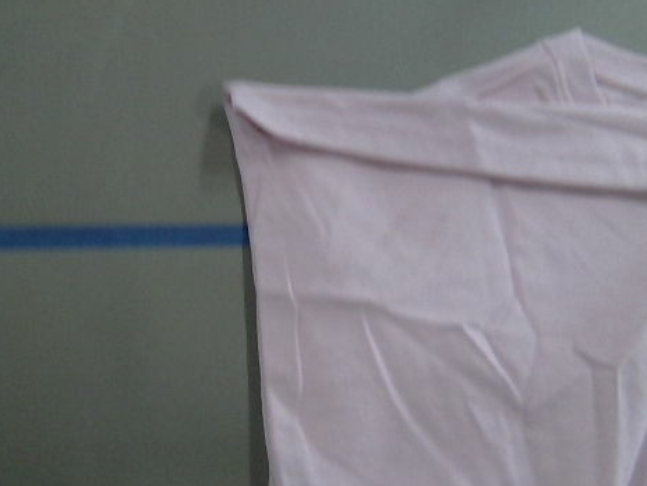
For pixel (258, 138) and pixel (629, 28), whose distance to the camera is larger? pixel (629, 28)
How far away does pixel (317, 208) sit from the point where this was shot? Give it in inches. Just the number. 10.5
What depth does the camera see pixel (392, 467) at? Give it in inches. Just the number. 9.3
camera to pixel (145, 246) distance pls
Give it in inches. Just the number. 9.9
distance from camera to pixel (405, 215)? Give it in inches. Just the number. 10.7
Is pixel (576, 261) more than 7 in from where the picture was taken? yes
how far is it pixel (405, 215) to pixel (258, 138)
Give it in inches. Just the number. 2.7
